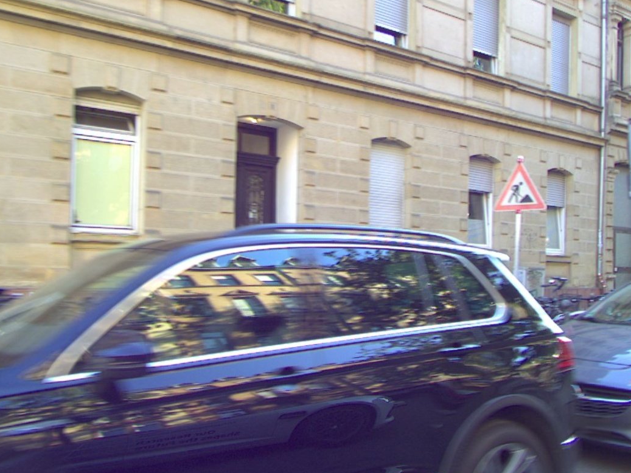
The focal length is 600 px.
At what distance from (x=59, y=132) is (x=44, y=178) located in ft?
2.22

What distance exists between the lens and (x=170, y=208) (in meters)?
9.35

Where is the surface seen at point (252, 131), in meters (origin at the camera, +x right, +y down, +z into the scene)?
(-1.25, -1.95, 11.61)

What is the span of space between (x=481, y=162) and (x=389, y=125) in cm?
317

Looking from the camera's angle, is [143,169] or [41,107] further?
[143,169]

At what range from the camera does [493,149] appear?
14179 mm

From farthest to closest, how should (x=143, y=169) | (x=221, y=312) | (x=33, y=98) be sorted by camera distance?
(x=143, y=169)
(x=33, y=98)
(x=221, y=312)

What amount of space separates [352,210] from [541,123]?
6.17 meters

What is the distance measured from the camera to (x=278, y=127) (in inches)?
455

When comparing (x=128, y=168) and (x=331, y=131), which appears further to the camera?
(x=331, y=131)

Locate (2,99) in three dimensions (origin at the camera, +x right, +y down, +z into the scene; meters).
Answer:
(-4.28, -1.81, 7.89)

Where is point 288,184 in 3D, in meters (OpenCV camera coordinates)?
(-0.53, -0.93, 11.25)

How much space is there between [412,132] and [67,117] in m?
6.90

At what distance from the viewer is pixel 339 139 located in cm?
1144

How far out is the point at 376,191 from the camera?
1230cm

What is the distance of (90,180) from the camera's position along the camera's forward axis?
29.2 feet

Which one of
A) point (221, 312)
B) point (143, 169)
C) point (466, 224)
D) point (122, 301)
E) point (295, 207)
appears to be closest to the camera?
point (122, 301)

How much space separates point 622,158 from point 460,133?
5.51m

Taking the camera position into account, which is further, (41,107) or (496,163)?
(496,163)

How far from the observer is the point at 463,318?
3.04m

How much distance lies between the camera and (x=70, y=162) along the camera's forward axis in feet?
28.6

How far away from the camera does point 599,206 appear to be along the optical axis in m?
16.6

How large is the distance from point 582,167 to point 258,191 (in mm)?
9303
